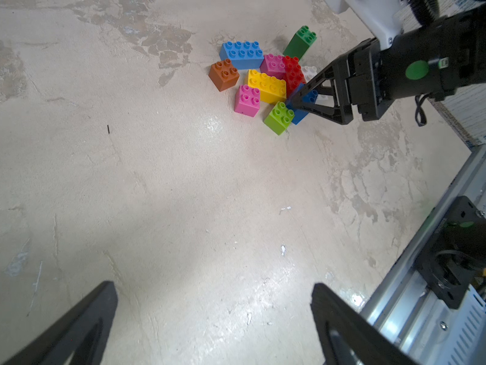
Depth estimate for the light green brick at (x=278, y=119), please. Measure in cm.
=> ~28.7 centimetres
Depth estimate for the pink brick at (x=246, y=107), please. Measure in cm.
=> ~28.3 centimetres
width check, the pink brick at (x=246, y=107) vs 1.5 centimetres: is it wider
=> Yes
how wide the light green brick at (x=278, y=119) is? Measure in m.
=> ~0.031 metres
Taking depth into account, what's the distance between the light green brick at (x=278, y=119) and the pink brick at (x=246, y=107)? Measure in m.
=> ~0.048 metres
